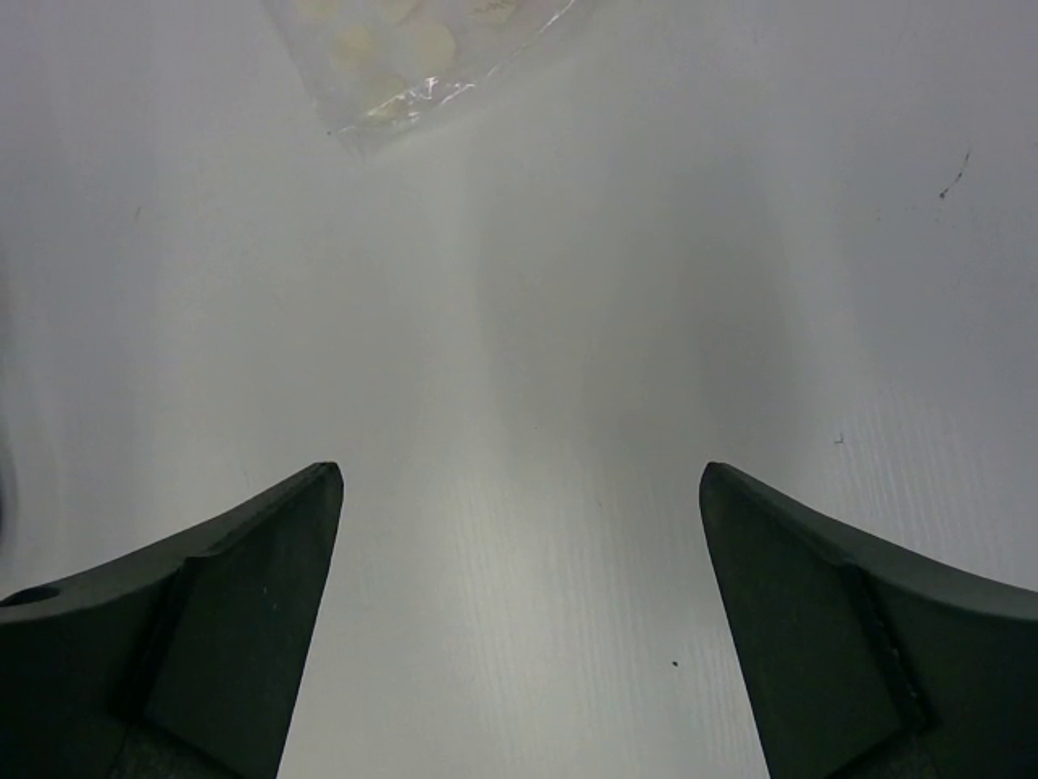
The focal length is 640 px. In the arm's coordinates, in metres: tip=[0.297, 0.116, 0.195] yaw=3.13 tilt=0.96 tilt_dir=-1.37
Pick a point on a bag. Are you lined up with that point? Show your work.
Bag: at (412, 59)
Spot straight below the gripper: (626, 454)
Error right in the image ≈ -0.115 m
Error up in the image ≈ 0.223 m
Image right, in the arm's axes = (cos(yaw), sin(yaw)) = (cos(3.13), sin(3.13)) = (-1.000, 0.012)
Image up, in the arm's axes = (-sin(yaw), cos(yaw)) = (-0.012, -1.000)
Move = error right * image right + error up * image up = -0.115 * (-1.000, 0.012) + 0.223 * (-0.012, -1.000) = (0.112, -0.224) m
Goal = tip + move = (0.297, 0.116) + (0.112, -0.224) = (0.409, -0.108) m
Length of the move = sqrt(0.112^2 + (-0.224)^2) = 0.250 m
Lined up (within 0.02 m)? 0.250 >= 0.02, so no
